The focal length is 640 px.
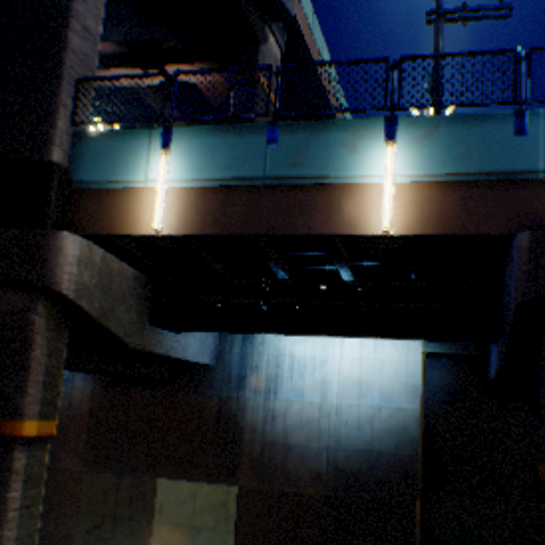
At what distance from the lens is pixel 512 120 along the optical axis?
12.6 metres

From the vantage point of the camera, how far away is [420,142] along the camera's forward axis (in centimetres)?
1307

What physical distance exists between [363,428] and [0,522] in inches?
451

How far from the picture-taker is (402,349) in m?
20.9

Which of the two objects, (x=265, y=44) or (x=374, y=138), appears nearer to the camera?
(x=374, y=138)

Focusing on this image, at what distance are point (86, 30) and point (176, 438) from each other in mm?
13452

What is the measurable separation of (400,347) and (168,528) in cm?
1021

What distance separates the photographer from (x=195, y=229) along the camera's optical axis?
14.1m

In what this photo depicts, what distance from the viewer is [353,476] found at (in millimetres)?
20476

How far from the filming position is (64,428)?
23.8 metres

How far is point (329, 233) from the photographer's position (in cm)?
1323

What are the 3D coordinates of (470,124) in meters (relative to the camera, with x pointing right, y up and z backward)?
(4.01, 2.97, -12.86)

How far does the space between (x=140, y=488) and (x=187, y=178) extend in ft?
42.5

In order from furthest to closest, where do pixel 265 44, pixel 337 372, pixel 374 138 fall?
pixel 265 44, pixel 337 372, pixel 374 138

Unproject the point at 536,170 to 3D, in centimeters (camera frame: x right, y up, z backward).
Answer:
(514, 197, -1229)

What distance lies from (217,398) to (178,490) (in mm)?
3459

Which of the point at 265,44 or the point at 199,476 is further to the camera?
the point at 265,44

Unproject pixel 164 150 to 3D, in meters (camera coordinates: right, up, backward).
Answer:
(-2.43, 2.74, -14.70)

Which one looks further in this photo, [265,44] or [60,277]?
[265,44]

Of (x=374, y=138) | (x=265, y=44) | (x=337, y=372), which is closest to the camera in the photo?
(x=374, y=138)

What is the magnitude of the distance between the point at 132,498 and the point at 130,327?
345 inches

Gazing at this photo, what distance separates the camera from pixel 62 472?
23414 mm

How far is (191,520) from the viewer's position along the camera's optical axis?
21668 mm
